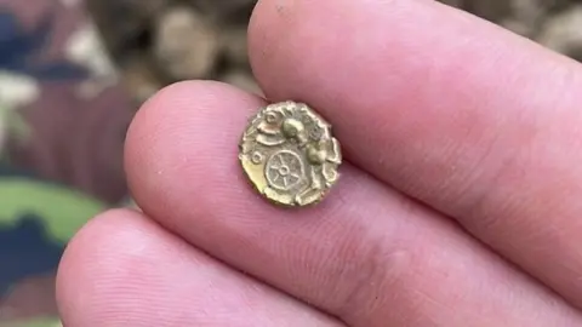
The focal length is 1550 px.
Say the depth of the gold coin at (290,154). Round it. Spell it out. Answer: sixteen centimetres
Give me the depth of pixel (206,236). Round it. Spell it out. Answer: sixteen centimetres
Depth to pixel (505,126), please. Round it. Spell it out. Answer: sixteen centimetres
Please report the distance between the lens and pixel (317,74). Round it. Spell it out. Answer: sixteen centimetres
